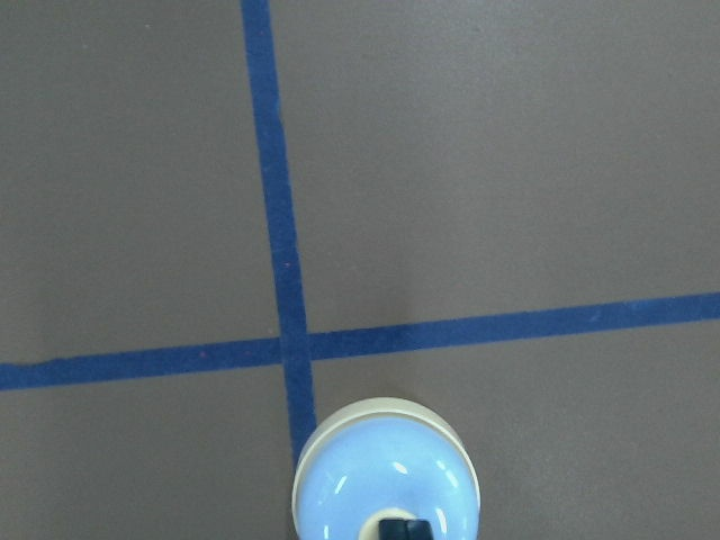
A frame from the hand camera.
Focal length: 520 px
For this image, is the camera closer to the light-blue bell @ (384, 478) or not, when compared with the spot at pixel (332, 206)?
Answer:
Yep.
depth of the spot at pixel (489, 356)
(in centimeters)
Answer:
19 centimeters.
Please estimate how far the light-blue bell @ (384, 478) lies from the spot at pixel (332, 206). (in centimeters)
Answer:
9 centimeters.
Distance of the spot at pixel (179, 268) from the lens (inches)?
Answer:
7 inches.
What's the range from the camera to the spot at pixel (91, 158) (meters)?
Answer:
0.19 meters.
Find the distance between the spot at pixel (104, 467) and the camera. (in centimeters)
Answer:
19 centimeters.
